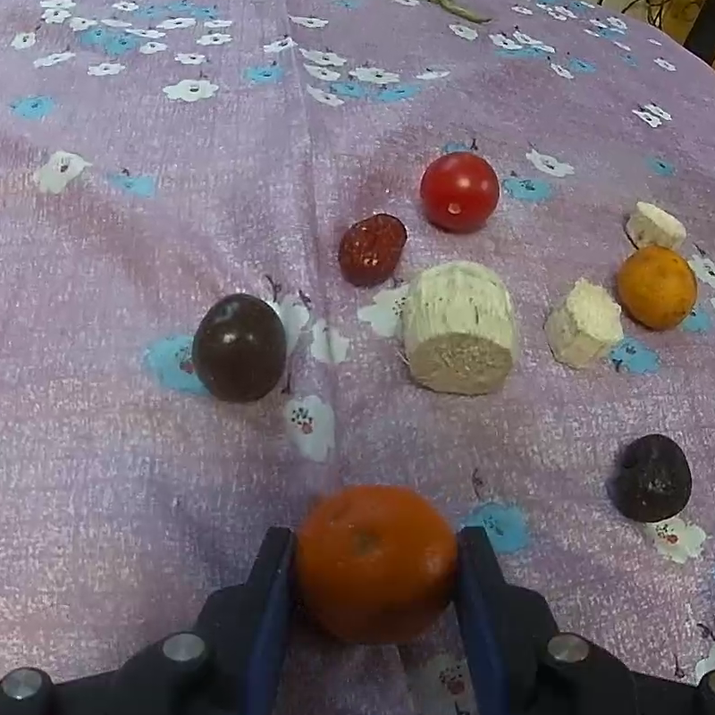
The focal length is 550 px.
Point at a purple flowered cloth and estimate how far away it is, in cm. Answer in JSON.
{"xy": [69, 483], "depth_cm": 12.4}
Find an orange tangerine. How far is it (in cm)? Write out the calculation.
Location: (377, 576)
Edges: (294, 564), (457, 564)
Size in pixels = 457 - 294 = 163 px
Actual size ≈ 3.3 cm
Depth = focal length * actual size / size in pixels = 550 * 3.3 / 163 = 11.1 cm
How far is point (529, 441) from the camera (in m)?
0.155
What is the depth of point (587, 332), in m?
0.163
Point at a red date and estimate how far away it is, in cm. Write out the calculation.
Location: (370, 250)
Edges: (341, 239), (400, 259)
Size in pixels = sqrt((400 - 341)^2 + (259 - 239)^2) = 62 px
Actual size ≈ 2.0 cm
Depth = focal length * actual size / size in pixels = 550 * 2.0 / 62 = 17.7 cm
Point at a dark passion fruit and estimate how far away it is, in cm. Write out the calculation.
Location: (239, 349)
Edges: (239, 293), (239, 403)
Size in pixels = 403 - 293 = 110 px
Actual size ≈ 2.9 cm
Depth = focal length * actual size / size in pixels = 550 * 2.9 / 110 = 14.5 cm
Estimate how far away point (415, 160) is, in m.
0.217
